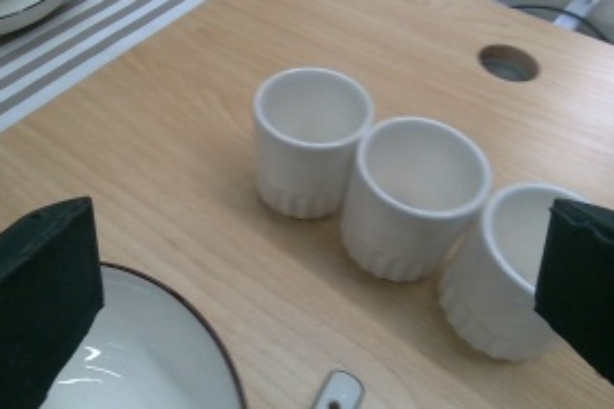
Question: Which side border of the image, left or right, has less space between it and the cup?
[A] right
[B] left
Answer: [A] right

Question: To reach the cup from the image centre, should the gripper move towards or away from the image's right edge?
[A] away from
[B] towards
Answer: [B] towards

